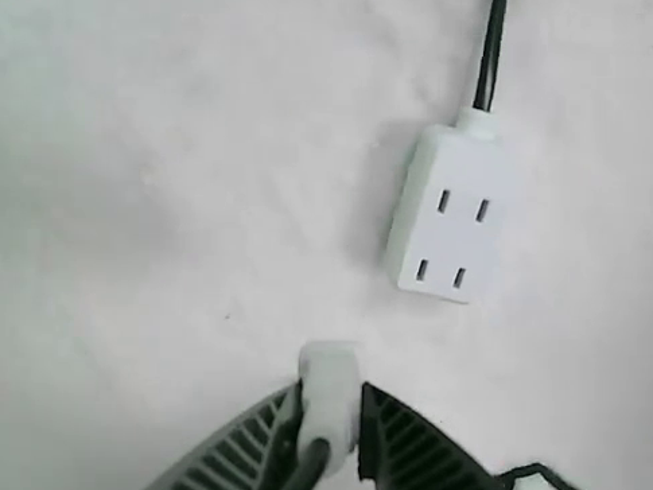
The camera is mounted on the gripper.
Q: Tell me how wide the small outlet block located at <450, 228> is.
A: Maybe 3.2 cm.
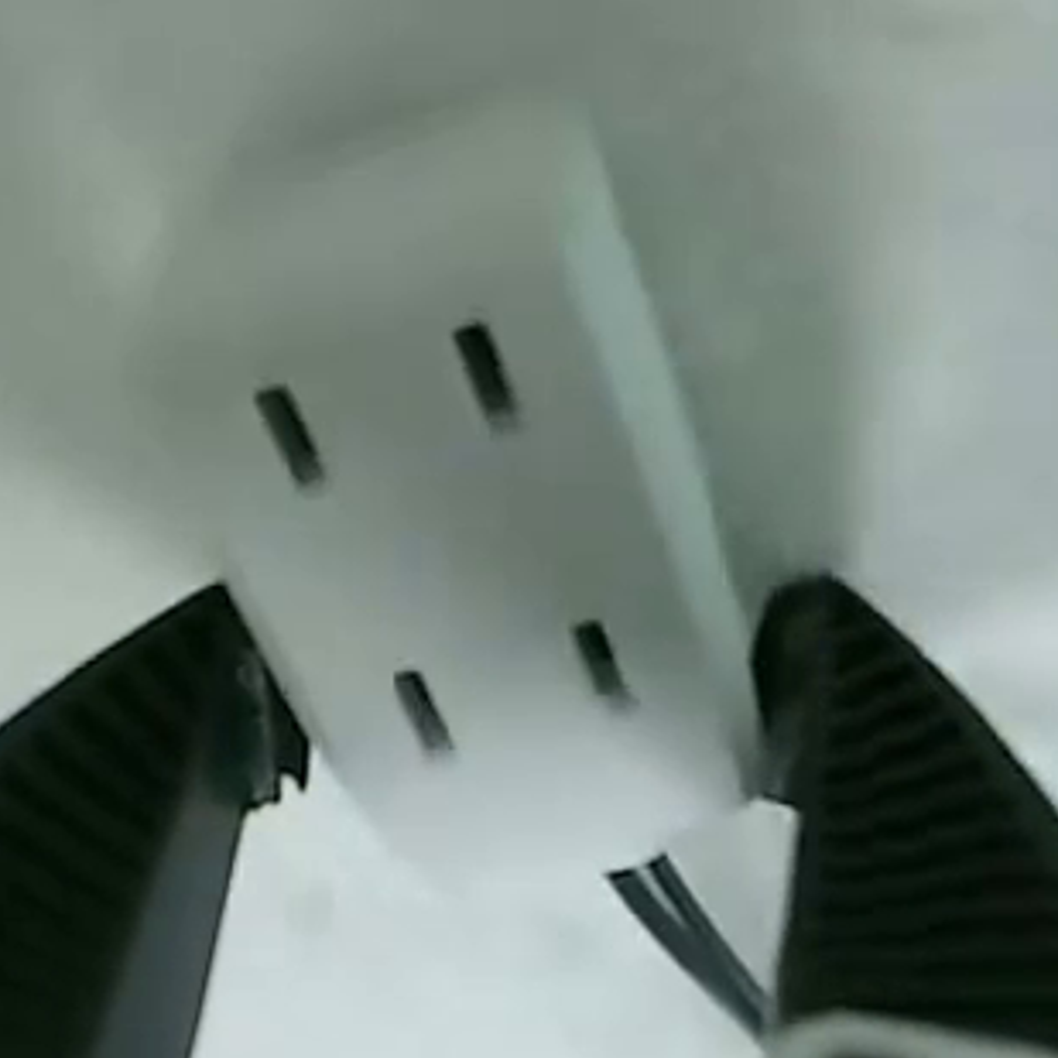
Q: Tell me how wide the white outlet socket located at <450, 422> is.
A: Maybe 3.4 cm.
